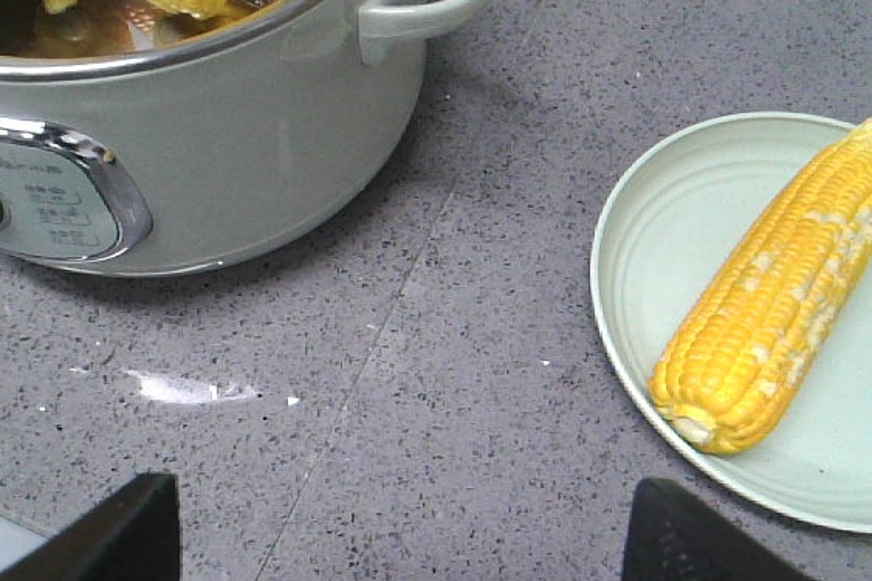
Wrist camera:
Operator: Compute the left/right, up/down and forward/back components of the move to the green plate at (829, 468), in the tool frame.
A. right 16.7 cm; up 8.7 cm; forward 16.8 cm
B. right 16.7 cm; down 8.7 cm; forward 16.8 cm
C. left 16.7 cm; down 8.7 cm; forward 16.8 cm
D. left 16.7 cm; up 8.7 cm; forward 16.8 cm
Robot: B
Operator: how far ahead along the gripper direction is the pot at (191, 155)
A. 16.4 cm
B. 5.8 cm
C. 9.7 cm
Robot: A
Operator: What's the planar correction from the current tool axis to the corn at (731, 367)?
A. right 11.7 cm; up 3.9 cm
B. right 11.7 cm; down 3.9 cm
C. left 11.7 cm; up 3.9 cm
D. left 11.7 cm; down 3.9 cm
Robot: B
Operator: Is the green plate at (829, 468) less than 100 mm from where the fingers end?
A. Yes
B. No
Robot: B
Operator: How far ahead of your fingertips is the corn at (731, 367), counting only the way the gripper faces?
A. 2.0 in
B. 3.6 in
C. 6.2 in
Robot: C
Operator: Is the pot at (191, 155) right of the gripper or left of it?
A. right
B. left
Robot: B
